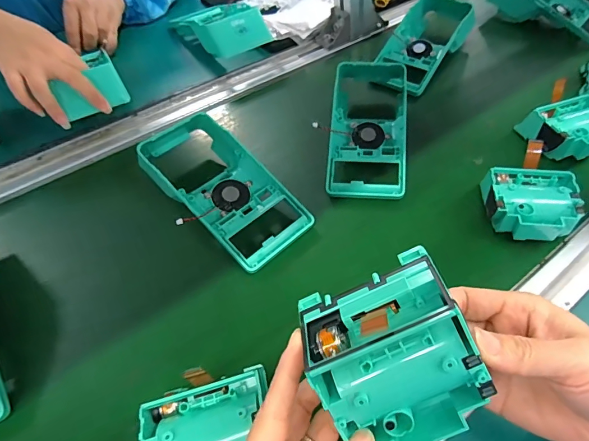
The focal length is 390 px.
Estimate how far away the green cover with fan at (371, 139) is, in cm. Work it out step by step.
Opposite edges: (370, 62), (365, 198)
Physical span ≈ 15.2 cm
Apparent span = √((370 - 365)² + (198 - 62)²) = 136 px
Depth = focal length × physical span / apparent span = 390 × 15.2 / 136 = 43.6 cm
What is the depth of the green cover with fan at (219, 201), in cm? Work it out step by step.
Opposite edges: (163, 130), (283, 250)
Physical span ≈ 16.6 cm
Apparent span = √((283 - 163)² + (250 - 130)²) = 170 px
Depth = focal length × physical span / apparent span = 390 × 16.6 / 170 = 38.1 cm
